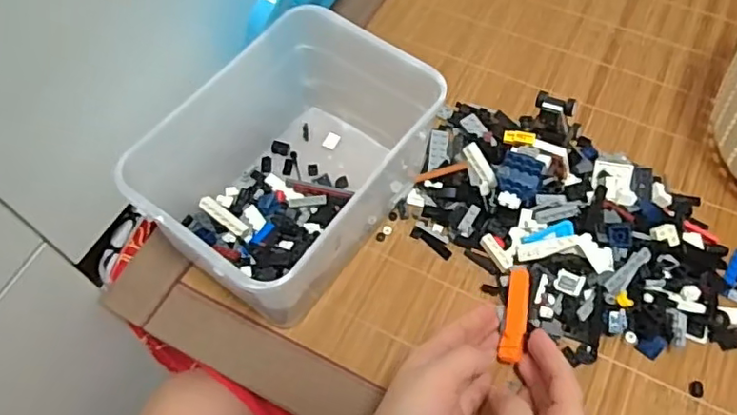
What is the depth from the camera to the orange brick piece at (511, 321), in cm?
45.5
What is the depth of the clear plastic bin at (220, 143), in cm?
46.7
